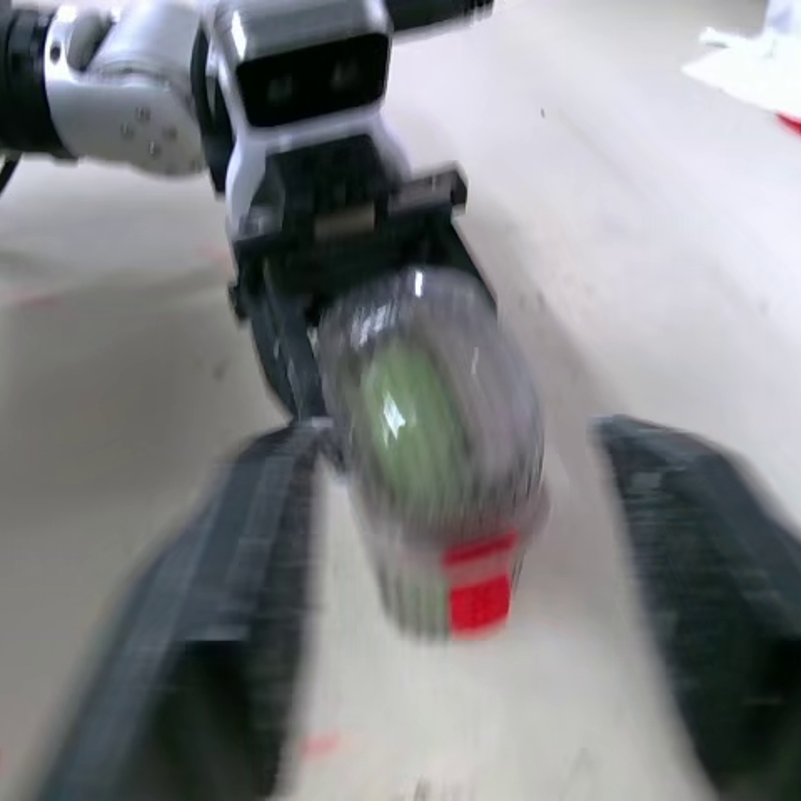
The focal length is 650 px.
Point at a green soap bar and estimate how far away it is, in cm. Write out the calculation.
Position in the image: (411, 416)
Endpoints: (393, 342), (435, 509)
Apparent size = sqrt((435 - 393)**2 + (509 - 342)**2) = 172 px
Physical size ~ 3.5 cm
Distance = focal length * physical size / apparent size = 650 * 3.5 / 172 = 13.2 cm
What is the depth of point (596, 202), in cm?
34.3
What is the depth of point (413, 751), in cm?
18.0
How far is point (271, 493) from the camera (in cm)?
7.6
